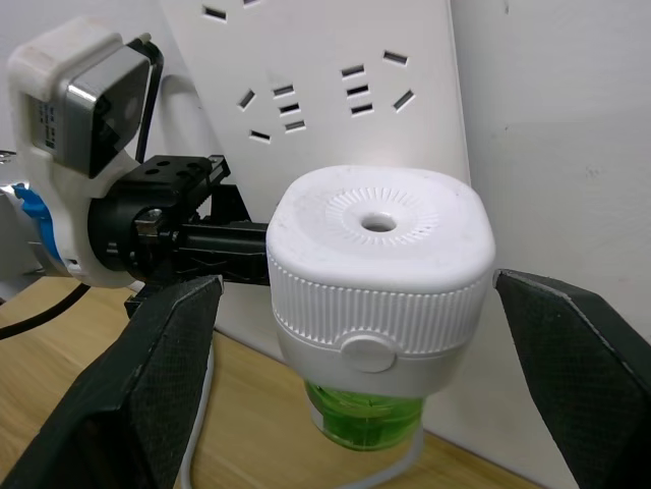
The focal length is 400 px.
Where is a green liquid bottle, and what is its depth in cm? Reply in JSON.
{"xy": [360, 422], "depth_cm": 13.1}
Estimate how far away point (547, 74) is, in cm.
13.1
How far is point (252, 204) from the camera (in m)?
0.171
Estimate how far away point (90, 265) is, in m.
0.169
